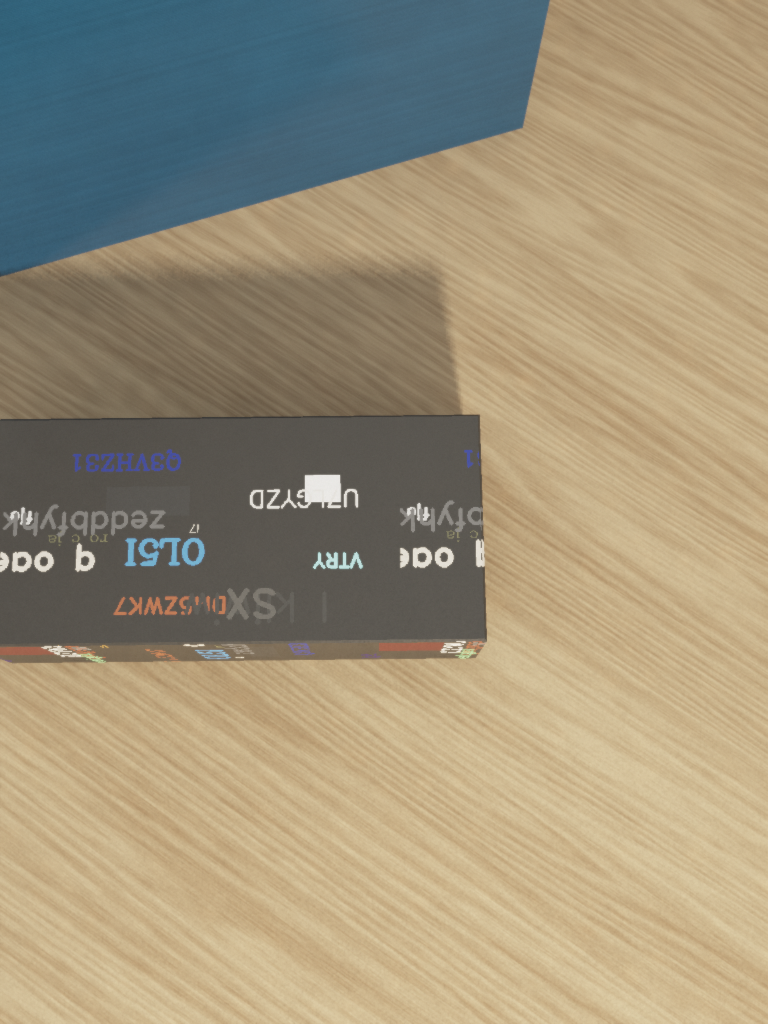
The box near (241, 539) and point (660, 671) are 0.162 m apart.
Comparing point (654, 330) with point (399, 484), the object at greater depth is point (654, 330).
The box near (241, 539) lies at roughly 0.385 m from the camera.
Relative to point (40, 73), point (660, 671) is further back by 0.069 m.
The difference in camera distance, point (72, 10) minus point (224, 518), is -0.052 m.
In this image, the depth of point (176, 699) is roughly 0.421 m.
